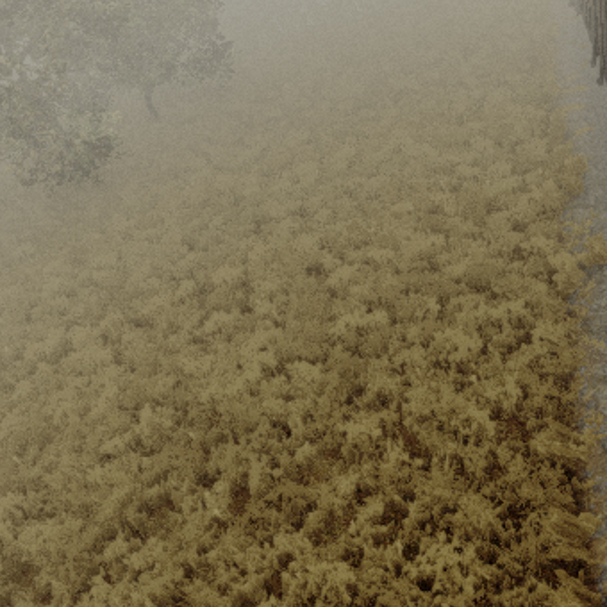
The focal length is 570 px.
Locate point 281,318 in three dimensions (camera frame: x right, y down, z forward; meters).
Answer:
(-0.40, 0.22, 11.67)

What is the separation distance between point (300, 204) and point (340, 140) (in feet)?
16.2

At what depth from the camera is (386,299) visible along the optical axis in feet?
37.2

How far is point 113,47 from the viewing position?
24.1 metres

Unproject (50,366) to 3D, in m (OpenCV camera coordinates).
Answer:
(-5.10, 1.16, 12.71)

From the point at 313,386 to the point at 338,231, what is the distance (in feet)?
17.0

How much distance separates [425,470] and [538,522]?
5.39 ft

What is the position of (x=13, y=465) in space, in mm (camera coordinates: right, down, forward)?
(-4633, 2486, 10425)

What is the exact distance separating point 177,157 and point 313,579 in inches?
741

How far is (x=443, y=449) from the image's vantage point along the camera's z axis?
8118 mm

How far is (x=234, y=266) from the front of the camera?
45.8 feet

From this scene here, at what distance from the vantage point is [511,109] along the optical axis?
16.7 meters

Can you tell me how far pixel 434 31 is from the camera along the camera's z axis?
28.6m

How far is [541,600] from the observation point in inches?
251

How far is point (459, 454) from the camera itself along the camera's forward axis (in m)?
7.84

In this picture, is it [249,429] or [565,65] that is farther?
[565,65]

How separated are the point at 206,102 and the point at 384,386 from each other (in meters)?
23.1

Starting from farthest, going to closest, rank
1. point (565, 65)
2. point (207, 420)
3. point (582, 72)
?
1. point (565, 65)
2. point (582, 72)
3. point (207, 420)

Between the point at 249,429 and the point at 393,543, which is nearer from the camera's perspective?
the point at 393,543

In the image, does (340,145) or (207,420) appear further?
(340,145)

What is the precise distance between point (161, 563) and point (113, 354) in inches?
201

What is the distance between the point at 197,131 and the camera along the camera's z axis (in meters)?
24.5

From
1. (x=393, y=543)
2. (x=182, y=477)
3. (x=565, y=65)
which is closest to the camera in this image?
(x=393, y=543)
